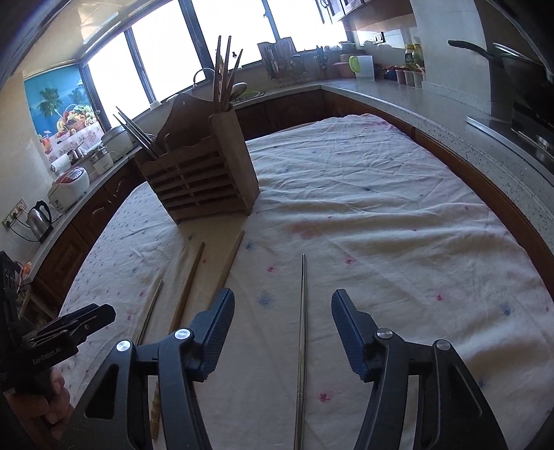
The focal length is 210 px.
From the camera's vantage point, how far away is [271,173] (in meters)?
0.35

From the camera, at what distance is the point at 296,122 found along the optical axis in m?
1.17

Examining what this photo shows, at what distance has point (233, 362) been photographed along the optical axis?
0.478ft

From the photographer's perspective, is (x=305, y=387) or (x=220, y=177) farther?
(x=220, y=177)

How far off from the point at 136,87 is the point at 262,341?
2.47 metres

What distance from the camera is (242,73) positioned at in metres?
1.32

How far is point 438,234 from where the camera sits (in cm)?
17.4

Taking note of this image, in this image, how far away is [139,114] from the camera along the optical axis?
1.56 meters

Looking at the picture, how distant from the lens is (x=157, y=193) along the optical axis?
0.28 m

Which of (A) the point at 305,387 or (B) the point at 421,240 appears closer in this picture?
(A) the point at 305,387

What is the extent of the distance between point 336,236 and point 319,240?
0.02 meters

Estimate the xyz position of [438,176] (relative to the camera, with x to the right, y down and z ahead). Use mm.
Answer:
(228, -90, 239)

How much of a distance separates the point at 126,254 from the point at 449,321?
447 millimetres

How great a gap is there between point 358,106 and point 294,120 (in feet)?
2.13

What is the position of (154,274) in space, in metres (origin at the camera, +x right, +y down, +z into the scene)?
(-0.168, 0.049, 0.245)

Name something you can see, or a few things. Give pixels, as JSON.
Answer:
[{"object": "rice cooker", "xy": [68, 187]}]

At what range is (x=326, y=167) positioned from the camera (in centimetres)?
32.3

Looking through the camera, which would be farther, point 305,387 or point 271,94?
point 271,94
